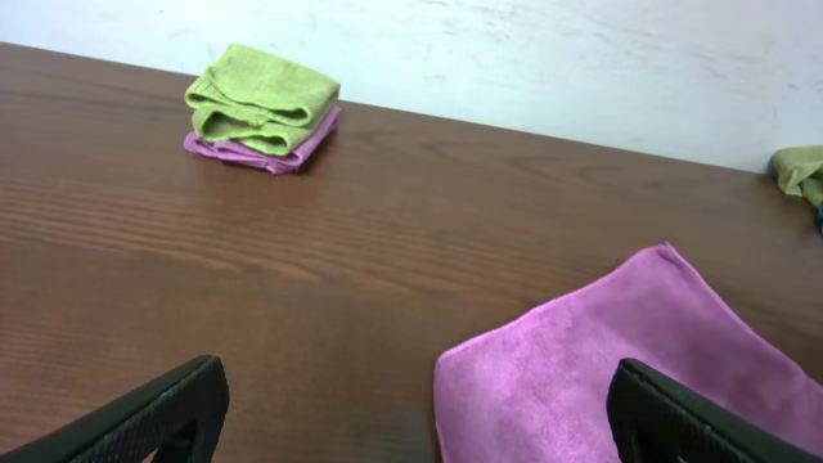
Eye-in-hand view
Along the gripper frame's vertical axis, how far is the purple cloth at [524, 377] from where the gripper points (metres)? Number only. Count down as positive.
0.139

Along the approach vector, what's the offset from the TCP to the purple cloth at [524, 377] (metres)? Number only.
0.138

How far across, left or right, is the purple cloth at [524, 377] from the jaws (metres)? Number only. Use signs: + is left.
-0.074

